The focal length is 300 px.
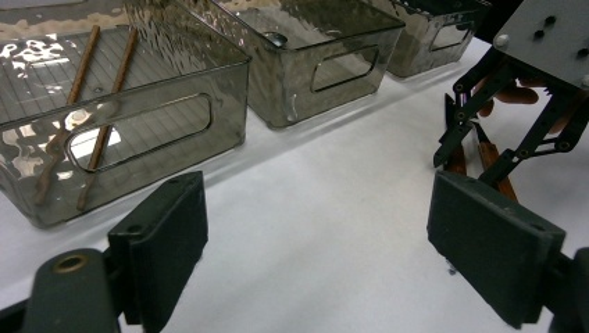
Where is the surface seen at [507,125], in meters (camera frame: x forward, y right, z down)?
(0.336, 0.240, -0.047)

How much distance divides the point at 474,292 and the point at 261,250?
0.138 metres

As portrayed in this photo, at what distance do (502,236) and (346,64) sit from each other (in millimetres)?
321

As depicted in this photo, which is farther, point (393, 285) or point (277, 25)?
point (277, 25)

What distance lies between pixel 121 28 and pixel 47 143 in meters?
0.280

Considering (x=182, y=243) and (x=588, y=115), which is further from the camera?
(x=588, y=115)

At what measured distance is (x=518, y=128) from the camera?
335 mm

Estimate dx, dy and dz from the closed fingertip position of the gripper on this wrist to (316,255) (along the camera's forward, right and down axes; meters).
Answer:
(0.079, 0.004, 0.049)

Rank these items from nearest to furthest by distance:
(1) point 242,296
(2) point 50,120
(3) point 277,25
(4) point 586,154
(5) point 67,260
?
(5) point 67,260 < (2) point 50,120 < (1) point 242,296 < (4) point 586,154 < (3) point 277,25

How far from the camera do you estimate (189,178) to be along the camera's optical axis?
0.091m

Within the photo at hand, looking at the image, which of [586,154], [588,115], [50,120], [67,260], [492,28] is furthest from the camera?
[492,28]

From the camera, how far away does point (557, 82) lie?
0.596 ft

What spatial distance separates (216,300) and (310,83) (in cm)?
18.0

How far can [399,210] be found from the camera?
8.99 inches

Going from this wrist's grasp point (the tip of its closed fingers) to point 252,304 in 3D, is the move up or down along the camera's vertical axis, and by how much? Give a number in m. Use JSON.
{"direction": "down", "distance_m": 0.069}

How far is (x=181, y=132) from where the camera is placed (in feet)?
0.819

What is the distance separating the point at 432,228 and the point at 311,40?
14.13 inches

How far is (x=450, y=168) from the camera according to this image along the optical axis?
26.2cm

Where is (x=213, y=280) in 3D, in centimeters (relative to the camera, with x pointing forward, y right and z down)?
(17.2, -4.6, 6.5)

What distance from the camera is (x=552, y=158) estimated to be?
306 mm

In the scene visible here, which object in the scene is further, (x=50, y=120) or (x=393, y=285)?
(x=393, y=285)

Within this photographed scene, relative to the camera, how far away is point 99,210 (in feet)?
0.630

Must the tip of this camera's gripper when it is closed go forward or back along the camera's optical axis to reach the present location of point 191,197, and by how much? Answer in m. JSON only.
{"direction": "back", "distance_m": 0.028}

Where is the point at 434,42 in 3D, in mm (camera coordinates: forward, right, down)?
(357, 166, -149)

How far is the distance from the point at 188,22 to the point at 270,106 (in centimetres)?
9.5

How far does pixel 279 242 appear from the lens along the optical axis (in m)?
0.195

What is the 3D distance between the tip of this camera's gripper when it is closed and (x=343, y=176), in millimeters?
135
